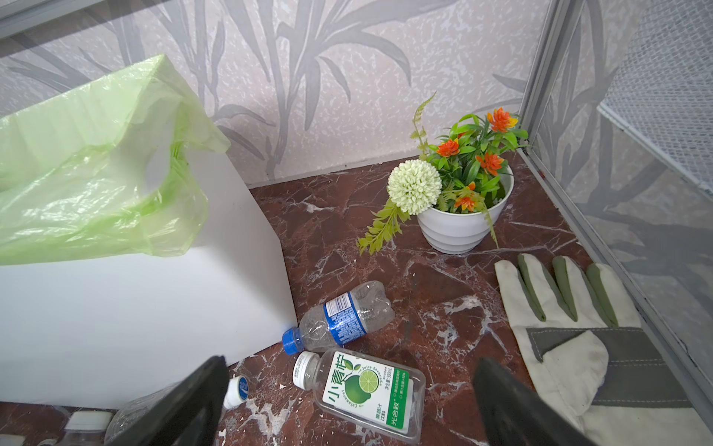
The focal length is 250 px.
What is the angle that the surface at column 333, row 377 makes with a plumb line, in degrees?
86

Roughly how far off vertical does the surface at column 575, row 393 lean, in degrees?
79

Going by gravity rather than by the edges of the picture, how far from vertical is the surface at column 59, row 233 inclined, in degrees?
14

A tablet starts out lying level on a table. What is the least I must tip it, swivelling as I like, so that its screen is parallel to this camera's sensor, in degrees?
41

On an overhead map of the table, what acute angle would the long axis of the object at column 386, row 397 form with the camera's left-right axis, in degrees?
15

